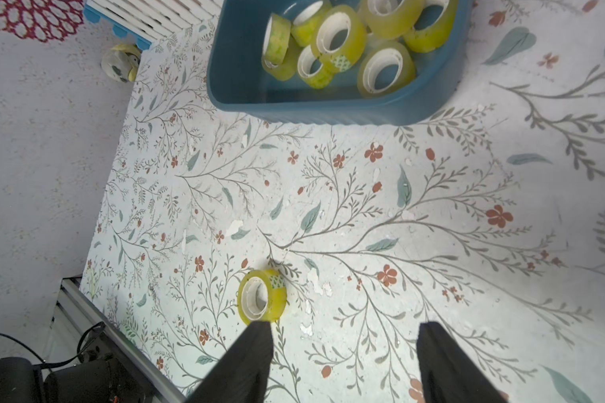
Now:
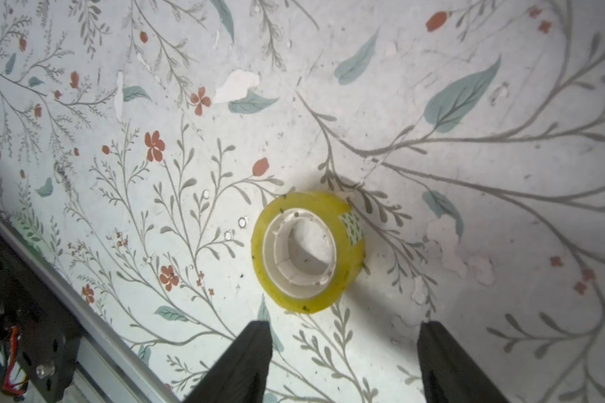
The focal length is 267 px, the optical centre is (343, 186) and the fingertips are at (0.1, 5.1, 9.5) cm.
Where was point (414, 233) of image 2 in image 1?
[303, 279]
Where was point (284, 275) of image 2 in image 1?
[251, 312]
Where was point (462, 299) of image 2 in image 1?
[323, 306]
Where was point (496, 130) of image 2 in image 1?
[323, 228]
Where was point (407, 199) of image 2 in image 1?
[299, 264]
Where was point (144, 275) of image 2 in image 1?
[191, 340]
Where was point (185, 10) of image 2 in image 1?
[214, 197]
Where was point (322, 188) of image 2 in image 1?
[268, 267]
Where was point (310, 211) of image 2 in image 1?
[257, 277]
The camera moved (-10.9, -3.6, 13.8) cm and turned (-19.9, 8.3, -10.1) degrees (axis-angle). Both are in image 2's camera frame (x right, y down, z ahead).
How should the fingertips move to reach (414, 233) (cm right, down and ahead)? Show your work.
Same point in image 1: (303, 279)
Lens distortion: small
Corrected for the turn = (303, 279) rotated by (19.9, -8.3, 10.1) degrees = (258, 173)
Parallax in x = 258 - 414 = -156 px
Pixels from centre = 258 - 343 = -85 px
Depth = (focal length · move right - pixels from centre · move ahead) / parallax = (267 · (-10.9) - (-85) · 13.8) / (-156) = (-2910.3 - (-1173)) / (-156) = -1737.3 / (-156) = 11.1 cm
Right of the camera ≈ 3.0 cm
Down from the camera ≈ 1.8 cm
From the fingertips = (right, down, depth) - fingertips = (3.0, 1.8, 11.1) - (0.1, 5.1, 9.5) = (2.9, -3.3, 1.6) cm
If I closed now, would that point be between the fingertips? no
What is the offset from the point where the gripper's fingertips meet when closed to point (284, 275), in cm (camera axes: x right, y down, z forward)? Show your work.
Same point in image 1: (251, 312)
Lens distortion: small
Corrected for the turn = (251, 312) rotated by (19.9, -8.3, 10.1) degrees = (203, 195)
Parallax in x = 203 - 284 = -81 px
Pixels from centre = 203 - 343 = -140 px
Depth = (focal length · move right - pixels from centre · move ahead) / parallax = (267 · (-10.9) - (-140) · 13.8) / (-81) = (-2910.3 - (-1932)) / (-81) = -978.3 / (-81) = 12.1 cm
Right of the camera ≈ -2.7 cm
Down from the camera ≈ 3.8 cm
From the fingertips = (right, down, depth) - fingertips = (-2.7, 3.8, 12.1) - (0.1, 5.1, 9.5) = (-2.8, -1.3, 2.6) cm
If I closed now, would that point be between the fingertips? no
